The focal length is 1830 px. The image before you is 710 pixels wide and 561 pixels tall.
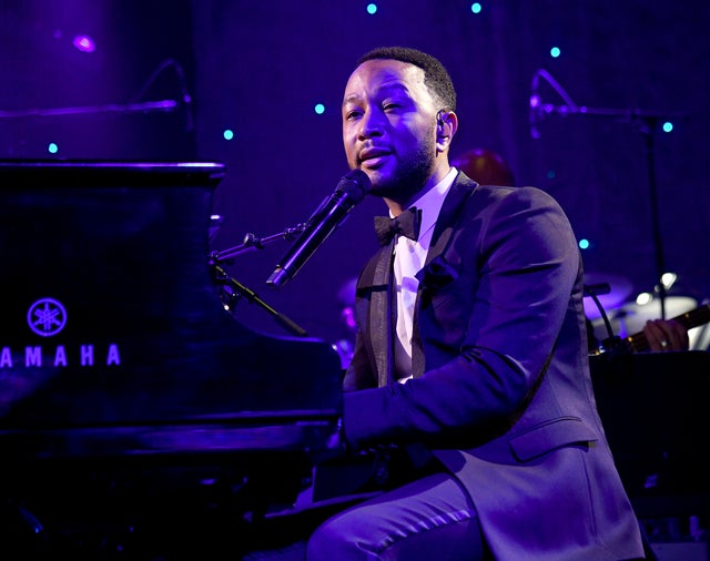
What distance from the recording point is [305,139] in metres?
12.6

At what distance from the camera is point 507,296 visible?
459 centimetres

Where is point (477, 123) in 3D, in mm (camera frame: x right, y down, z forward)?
(846, -1083, 12633)

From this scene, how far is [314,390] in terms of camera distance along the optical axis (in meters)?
3.63

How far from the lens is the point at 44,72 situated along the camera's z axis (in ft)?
36.9

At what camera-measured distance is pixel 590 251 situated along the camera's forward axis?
12.8 m

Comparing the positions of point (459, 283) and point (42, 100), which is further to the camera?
point (42, 100)

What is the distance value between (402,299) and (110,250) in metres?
1.93

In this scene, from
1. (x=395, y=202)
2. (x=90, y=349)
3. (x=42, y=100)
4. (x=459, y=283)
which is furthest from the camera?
(x=42, y=100)

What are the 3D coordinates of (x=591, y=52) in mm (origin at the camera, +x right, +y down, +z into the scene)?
(1683, -1620, 13008)

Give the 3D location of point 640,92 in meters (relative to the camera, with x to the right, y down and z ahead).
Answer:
(2.02, -1.33, 12.92)

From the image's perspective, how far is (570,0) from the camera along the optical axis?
1302cm

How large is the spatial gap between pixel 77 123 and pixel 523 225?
697 centimetres

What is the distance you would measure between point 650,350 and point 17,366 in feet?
19.0

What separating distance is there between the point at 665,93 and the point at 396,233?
7.67 metres

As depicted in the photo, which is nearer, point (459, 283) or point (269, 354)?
point (269, 354)

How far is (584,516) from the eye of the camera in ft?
14.6

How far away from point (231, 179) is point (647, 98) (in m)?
3.01

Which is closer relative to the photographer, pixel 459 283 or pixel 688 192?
pixel 459 283

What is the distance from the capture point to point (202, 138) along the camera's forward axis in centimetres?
1241

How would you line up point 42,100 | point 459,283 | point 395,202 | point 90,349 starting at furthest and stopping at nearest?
point 42,100 > point 395,202 > point 459,283 > point 90,349

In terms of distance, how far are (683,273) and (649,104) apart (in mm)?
1213

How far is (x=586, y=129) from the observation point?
12.9 meters
